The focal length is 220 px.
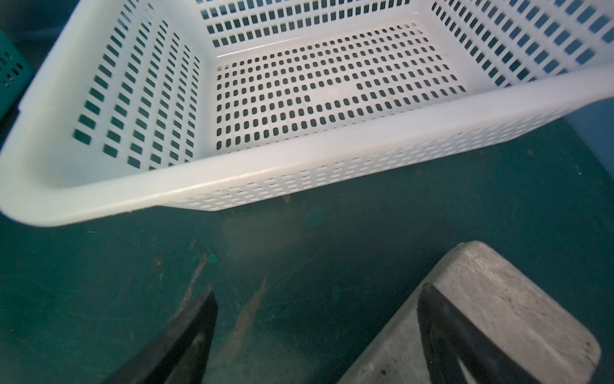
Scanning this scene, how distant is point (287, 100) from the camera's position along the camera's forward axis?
0.744 feet

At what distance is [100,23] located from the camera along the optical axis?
14.2cm

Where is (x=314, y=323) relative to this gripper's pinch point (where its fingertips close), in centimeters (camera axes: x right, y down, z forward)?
(0.5, 4.1, 4.8)

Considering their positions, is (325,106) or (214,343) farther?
(325,106)

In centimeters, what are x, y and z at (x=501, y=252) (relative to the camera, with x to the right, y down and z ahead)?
(13.5, 5.0, 15.1)

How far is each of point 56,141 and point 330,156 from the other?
0.420ft

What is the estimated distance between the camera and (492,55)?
0.194m

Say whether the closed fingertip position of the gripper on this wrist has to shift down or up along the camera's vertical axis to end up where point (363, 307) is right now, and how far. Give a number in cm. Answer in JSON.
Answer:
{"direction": "down", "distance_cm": 3.1}

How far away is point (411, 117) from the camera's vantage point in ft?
0.278

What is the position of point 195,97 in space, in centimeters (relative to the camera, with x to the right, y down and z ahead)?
(-11.3, -7.5, 21.5)

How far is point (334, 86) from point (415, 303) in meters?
0.192

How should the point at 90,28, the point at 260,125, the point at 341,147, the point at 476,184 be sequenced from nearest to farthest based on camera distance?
the point at 341,147 < the point at 90,28 < the point at 476,184 < the point at 260,125

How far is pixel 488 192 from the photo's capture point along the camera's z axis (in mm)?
171

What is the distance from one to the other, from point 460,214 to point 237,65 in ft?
0.884

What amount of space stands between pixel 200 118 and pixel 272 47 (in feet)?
0.412

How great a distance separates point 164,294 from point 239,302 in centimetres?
5.8

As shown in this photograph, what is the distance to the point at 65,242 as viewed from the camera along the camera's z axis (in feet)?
0.604

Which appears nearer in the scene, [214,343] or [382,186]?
[214,343]

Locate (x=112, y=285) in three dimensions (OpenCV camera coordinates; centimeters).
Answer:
(-15.1, 7.8, 16.5)

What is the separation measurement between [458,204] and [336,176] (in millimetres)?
100

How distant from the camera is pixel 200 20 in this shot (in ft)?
0.777

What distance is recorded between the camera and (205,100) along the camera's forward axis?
0.227m

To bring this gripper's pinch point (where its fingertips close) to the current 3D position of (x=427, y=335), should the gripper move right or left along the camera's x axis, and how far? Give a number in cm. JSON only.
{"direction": "right", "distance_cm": 4.9}

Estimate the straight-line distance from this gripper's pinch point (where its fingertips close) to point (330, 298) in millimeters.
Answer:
63

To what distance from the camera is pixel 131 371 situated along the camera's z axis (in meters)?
0.061

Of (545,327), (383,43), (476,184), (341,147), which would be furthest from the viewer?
(383,43)

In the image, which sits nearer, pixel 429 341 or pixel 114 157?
pixel 429 341
